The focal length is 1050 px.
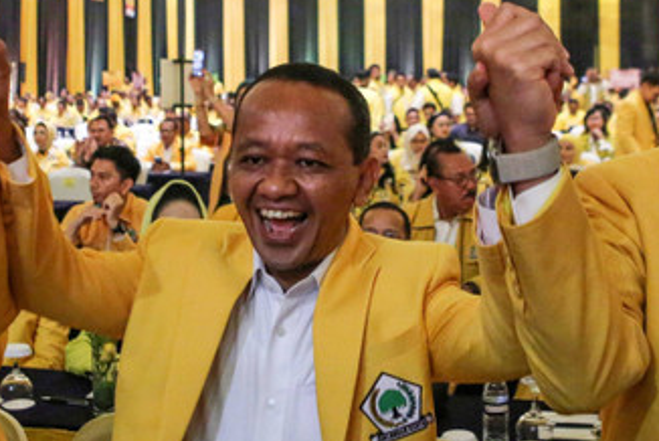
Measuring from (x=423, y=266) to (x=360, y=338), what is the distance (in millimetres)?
164

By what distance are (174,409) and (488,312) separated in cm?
46

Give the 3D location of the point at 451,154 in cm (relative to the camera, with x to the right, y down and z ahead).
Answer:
(60, -32, 512)

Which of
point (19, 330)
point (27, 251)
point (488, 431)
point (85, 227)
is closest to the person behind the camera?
point (27, 251)

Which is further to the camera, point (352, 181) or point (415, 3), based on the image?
point (415, 3)

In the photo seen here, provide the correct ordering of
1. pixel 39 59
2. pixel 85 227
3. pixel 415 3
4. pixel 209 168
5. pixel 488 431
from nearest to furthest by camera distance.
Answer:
pixel 488 431, pixel 85 227, pixel 209 168, pixel 39 59, pixel 415 3

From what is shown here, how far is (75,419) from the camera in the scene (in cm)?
310

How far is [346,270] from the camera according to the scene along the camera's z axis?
4.93 ft

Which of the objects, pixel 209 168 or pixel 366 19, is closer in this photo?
pixel 209 168

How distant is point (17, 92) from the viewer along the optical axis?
59.3 feet

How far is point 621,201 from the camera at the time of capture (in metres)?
1.26

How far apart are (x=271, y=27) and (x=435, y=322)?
26049 millimetres

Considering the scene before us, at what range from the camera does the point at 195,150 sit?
37.0 feet

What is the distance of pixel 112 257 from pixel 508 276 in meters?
0.70

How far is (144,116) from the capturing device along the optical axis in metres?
16.2

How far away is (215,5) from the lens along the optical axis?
26289mm

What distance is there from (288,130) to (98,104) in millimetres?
15667

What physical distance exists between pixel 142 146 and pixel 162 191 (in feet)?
28.7

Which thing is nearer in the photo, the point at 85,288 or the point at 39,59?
the point at 85,288

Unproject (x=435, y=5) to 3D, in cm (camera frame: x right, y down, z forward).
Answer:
(279, -566, 2736)

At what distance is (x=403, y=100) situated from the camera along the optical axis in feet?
56.2

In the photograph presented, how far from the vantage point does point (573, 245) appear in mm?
1064

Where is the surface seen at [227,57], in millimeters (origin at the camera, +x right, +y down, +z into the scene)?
(-2600, -4148, 26545)
